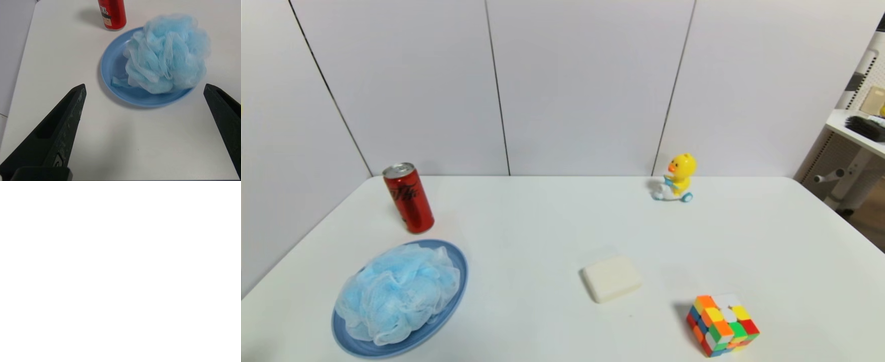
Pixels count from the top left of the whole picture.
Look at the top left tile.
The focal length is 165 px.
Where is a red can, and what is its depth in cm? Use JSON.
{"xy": [111, 13], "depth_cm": 37.3}
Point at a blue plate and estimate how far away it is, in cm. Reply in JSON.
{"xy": [111, 66], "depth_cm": 34.9}
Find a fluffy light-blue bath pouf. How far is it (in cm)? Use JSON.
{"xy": [167, 52], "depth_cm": 22.6}
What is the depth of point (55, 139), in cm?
7.4
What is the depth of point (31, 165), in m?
0.06
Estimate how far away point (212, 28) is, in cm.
38.1
